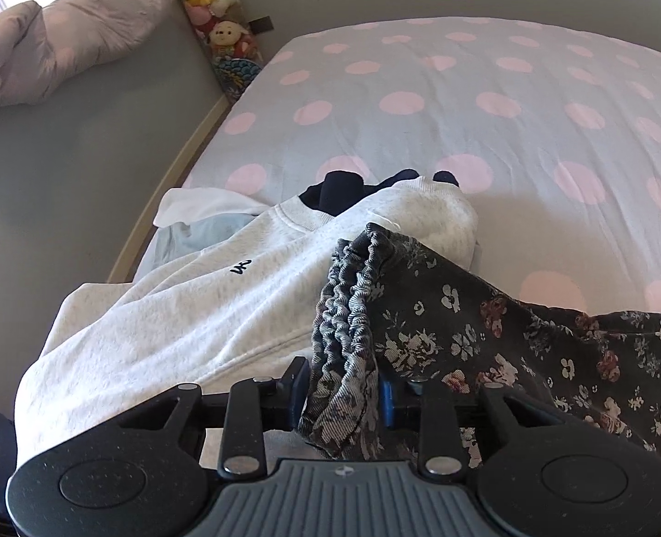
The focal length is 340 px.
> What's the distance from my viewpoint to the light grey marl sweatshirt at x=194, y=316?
19.2 cm.
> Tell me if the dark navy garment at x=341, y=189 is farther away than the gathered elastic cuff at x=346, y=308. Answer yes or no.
Yes.
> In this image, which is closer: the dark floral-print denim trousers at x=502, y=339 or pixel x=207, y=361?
Pixel x=207, y=361.
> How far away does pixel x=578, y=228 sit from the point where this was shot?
28.1 cm.
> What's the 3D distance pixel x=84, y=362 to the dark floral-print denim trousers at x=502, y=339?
25.8 cm.
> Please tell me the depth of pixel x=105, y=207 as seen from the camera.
106.4 cm.
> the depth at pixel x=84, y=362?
16.4 cm.
